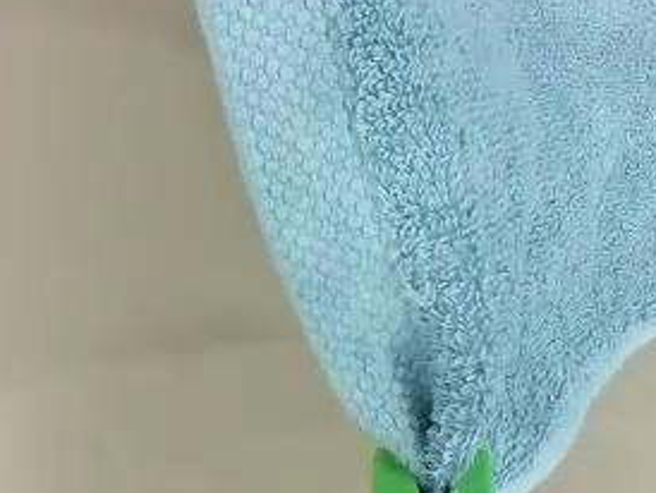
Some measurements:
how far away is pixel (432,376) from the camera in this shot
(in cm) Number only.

14

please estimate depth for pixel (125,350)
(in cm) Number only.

27

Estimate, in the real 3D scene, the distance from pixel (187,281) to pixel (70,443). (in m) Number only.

0.07

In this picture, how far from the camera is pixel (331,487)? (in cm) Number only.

30

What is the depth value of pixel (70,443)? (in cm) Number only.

28

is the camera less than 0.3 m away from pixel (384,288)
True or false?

true

